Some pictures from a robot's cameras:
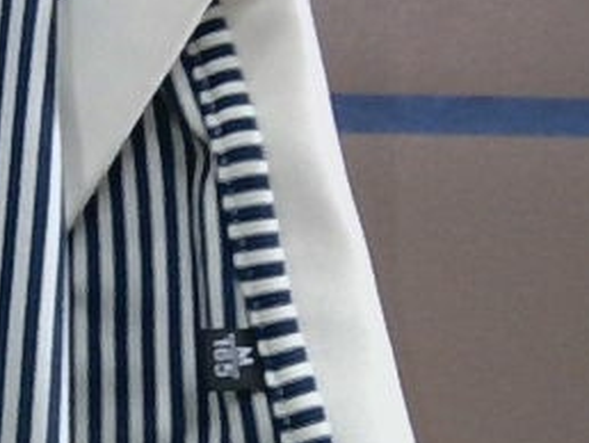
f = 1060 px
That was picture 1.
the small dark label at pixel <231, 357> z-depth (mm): 227
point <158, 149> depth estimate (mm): 237
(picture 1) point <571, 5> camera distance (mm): 279
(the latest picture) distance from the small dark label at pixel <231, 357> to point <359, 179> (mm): 56
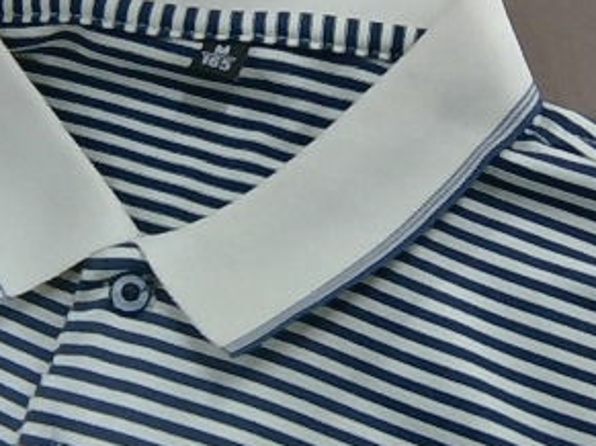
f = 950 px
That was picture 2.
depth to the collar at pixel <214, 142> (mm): 276
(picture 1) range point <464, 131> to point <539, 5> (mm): 39
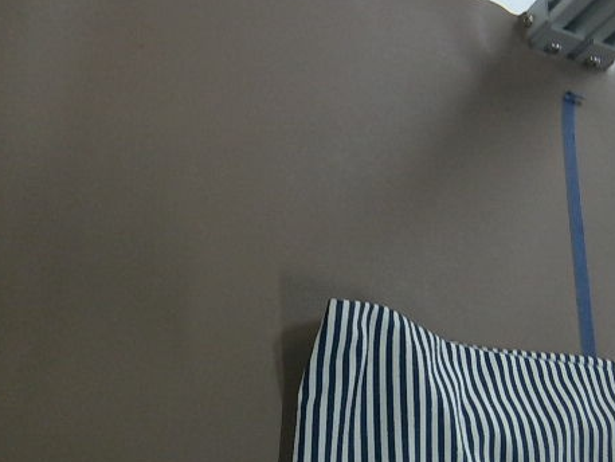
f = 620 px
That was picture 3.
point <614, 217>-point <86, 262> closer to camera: point <86, 262>
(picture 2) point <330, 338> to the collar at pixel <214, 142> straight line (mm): 68
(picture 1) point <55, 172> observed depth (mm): 224
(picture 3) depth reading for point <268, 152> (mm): 336
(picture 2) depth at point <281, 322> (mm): 246
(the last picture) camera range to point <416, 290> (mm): 334
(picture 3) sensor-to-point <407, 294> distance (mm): 331
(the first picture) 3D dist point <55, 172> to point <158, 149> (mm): 25
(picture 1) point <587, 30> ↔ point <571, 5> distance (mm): 7
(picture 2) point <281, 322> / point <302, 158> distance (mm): 48
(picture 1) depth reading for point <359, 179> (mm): 257
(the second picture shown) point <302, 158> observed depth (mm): 265
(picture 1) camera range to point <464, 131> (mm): 265
